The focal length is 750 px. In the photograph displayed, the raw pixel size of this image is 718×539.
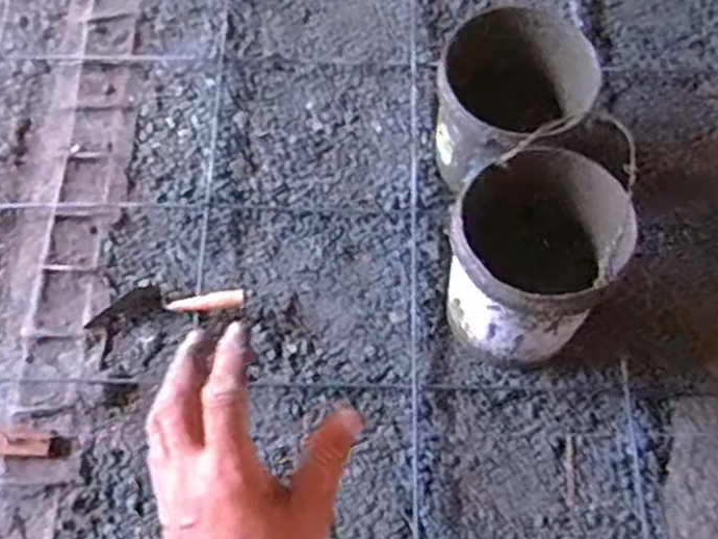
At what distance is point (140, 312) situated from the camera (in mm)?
1539

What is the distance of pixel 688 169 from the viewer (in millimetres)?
1754

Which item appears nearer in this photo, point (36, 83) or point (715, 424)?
point (715, 424)

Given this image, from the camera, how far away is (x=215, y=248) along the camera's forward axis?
163.1 centimetres

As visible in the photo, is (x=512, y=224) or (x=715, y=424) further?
(x=715, y=424)

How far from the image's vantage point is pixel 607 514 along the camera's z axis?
1.419m

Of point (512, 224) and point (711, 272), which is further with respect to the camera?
point (711, 272)

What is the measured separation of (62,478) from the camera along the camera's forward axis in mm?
1404

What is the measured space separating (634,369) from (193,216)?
0.992 meters

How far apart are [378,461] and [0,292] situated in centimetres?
88.0

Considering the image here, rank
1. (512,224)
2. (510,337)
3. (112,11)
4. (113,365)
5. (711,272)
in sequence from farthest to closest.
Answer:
(112,11) > (711,272) > (113,365) > (510,337) > (512,224)

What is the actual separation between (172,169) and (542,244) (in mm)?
887

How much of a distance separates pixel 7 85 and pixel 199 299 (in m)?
0.764

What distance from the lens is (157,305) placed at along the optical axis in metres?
1.542

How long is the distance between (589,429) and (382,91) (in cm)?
90.0

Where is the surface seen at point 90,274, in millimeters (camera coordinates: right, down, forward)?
(-576, 11, 1595)

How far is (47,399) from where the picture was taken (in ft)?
4.852

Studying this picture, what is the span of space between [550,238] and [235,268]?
68.9 cm

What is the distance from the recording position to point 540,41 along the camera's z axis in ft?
4.912

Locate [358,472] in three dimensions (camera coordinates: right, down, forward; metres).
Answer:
(-0.001, 0.400, 1.443)

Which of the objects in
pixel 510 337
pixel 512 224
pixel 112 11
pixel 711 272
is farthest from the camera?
pixel 112 11

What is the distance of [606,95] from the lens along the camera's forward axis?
1.806 meters

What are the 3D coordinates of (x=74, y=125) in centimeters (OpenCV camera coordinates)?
(-66.4, -33.4, 176.1)
